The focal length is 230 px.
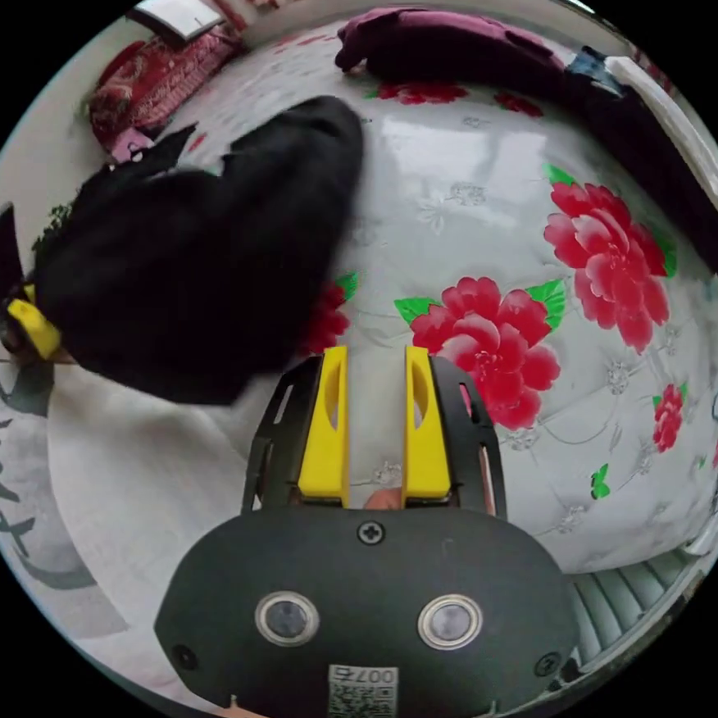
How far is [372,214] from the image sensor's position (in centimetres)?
25.7

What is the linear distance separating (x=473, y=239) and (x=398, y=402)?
202 millimetres

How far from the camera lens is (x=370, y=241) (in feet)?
0.842

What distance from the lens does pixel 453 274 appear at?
0.753 ft

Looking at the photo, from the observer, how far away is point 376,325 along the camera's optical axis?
25.0 cm

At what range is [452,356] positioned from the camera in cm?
22.7

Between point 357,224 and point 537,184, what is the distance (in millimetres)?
258

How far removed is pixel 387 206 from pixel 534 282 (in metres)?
0.199

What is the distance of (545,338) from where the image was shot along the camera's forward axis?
19.9cm

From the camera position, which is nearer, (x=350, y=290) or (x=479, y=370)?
(x=479, y=370)

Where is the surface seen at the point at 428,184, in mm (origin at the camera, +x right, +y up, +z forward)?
(90, 225, 240)

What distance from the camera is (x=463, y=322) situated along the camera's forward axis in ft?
0.739

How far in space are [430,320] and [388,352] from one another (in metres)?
0.057

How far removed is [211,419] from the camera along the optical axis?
296mm

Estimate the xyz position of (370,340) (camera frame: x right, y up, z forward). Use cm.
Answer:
(1.3, 2.0, 25.1)

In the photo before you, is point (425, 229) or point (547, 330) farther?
point (425, 229)

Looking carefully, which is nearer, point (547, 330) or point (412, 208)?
point (547, 330)

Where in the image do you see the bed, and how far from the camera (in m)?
(460, 183), 0.228 m

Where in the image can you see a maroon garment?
(460,43)
